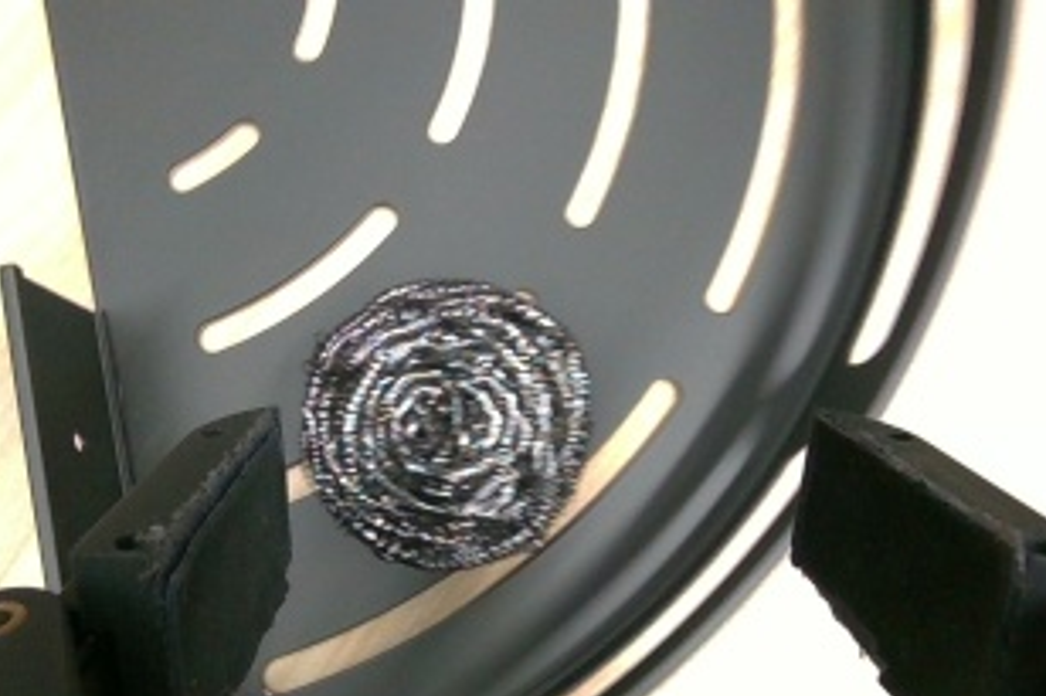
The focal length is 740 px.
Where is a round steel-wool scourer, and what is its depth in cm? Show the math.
Location: (446, 398)
Edge pixels: (303, 426), (589, 426)
Span in pixels = 589 − 303 = 286 px
Actual span ≈ 5.5 cm
Distance from the camera = focal length × actual span / span in pixels = 740 × 5.5 / 286 = 14.2 cm
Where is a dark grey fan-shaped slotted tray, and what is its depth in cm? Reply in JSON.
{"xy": [181, 72], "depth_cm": 18.6}
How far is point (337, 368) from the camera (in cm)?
14.1
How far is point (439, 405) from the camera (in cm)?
13.6
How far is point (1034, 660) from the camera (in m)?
0.068
